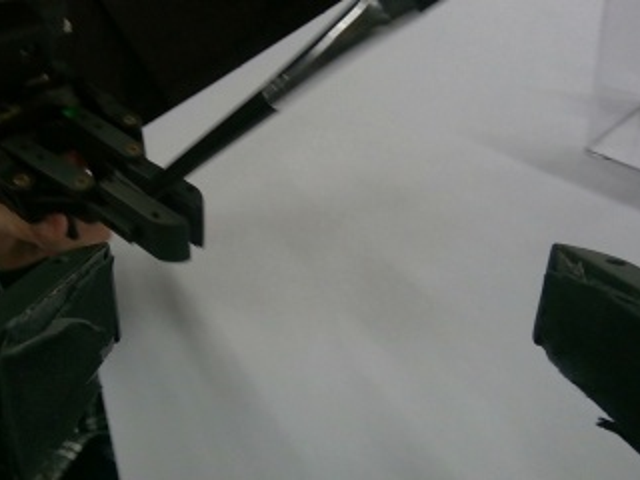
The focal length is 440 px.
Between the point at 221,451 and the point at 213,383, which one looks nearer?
the point at 221,451

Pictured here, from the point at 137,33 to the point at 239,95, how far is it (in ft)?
2.668

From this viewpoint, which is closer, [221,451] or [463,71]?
[221,451]

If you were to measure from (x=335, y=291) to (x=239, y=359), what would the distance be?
69 millimetres

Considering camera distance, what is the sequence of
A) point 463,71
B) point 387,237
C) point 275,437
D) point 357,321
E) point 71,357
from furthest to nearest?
point 463,71 → point 387,237 → point 357,321 → point 275,437 → point 71,357

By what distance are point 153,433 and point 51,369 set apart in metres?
0.203

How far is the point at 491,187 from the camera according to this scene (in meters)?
0.274

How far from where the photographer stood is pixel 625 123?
0.772ft

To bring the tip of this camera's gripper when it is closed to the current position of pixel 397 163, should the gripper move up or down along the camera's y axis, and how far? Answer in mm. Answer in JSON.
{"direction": "up", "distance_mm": 61}

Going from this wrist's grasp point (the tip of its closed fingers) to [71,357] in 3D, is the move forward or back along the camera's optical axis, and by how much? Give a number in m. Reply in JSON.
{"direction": "back", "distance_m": 0.047}

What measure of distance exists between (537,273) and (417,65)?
0.774 feet

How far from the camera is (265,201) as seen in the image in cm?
33.6

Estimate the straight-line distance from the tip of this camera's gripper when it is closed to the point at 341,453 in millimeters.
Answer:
128

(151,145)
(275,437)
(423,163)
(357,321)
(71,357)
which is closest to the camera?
(71,357)

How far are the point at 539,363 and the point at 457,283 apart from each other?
5.5cm

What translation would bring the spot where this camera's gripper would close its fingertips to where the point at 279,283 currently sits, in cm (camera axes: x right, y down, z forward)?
(-2.6, 2.1, 16.6)

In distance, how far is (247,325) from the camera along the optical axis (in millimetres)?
264

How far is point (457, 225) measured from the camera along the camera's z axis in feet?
0.865

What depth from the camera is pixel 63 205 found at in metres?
0.163

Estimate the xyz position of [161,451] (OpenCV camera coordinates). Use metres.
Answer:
(-0.086, 0.114, 0.228)

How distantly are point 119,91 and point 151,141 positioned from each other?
0.816 meters

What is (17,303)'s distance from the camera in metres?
0.060

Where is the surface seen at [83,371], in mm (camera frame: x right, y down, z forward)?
(-40, 22, 70)

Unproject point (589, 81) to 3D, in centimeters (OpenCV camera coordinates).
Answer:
(18.0, -10.7, 30.7)

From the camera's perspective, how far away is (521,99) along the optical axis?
0.316m

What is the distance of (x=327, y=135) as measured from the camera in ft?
1.200

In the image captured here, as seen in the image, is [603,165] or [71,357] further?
[603,165]
